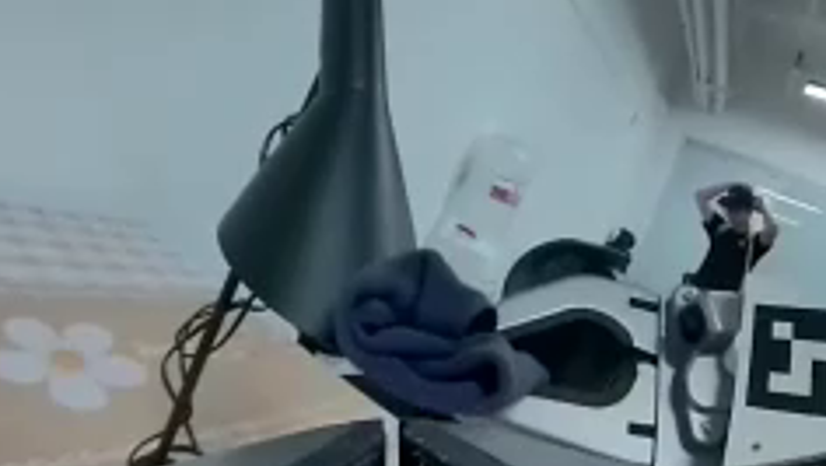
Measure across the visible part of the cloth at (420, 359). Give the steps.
True size ~ 5.8 cm
Edge pixels: (385, 395), (482, 298)
Size in pixels = sqrt((482 - 385)**2 + (395 - 298)**2) = 137 px
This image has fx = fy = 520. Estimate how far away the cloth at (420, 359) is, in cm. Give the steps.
Distance from the camera = focal length * true size / size in pixels = 520 * 5.8 / 137 = 22.0 cm
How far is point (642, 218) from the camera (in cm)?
458.2
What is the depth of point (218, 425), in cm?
52.9
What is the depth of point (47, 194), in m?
0.947
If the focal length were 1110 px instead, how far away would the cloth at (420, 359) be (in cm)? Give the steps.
Distance from the camera = focal length * true size / size in pixels = 1110 * 5.8 / 137 = 47.0 cm
